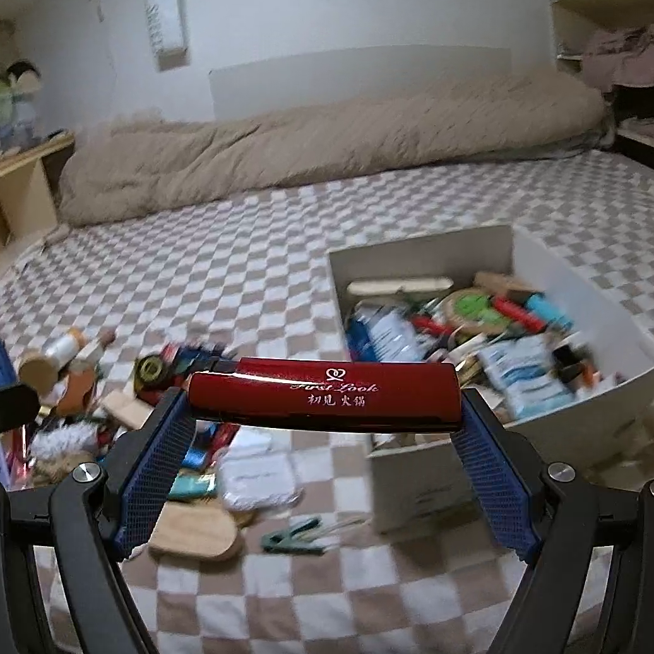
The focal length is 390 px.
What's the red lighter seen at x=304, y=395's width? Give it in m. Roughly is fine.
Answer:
around 0.02 m
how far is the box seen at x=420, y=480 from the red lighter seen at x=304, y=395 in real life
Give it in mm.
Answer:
around 173 mm
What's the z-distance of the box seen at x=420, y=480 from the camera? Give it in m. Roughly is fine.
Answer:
around 0.23 m
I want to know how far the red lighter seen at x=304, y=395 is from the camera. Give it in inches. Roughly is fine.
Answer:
around 4 in
